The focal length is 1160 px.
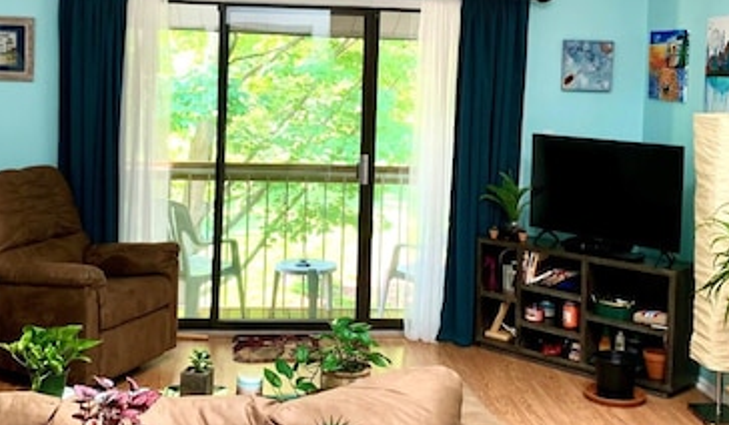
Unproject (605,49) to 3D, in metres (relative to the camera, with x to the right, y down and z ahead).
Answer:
(1.39, -0.94, 6.73)

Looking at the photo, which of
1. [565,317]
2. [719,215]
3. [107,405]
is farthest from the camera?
[565,317]

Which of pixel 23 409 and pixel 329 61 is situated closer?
pixel 23 409

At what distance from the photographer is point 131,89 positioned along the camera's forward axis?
21.0 ft

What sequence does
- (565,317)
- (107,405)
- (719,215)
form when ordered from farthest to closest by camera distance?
(565,317) > (719,215) > (107,405)

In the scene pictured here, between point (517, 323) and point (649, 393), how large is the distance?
0.90 meters

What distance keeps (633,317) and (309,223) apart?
6.49ft

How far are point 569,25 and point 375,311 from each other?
6.59 feet

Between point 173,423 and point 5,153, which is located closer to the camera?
point 173,423

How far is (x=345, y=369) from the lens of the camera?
12.4 ft

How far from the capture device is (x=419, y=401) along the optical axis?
264 cm

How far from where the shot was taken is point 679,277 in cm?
564

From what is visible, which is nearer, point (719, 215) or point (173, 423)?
point (173, 423)

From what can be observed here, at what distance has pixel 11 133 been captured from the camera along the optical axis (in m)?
6.46

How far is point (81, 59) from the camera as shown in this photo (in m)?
6.35

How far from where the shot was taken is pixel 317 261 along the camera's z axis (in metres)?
6.81

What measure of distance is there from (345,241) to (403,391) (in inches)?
164

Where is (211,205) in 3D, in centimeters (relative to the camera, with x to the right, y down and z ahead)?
(-88, -4, 667)

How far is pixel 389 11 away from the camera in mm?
6638

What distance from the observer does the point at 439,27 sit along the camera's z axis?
258 inches

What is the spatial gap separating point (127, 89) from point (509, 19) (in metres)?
2.17

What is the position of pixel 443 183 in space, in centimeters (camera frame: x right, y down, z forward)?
(45, -16, 662)

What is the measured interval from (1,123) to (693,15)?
3.78 m
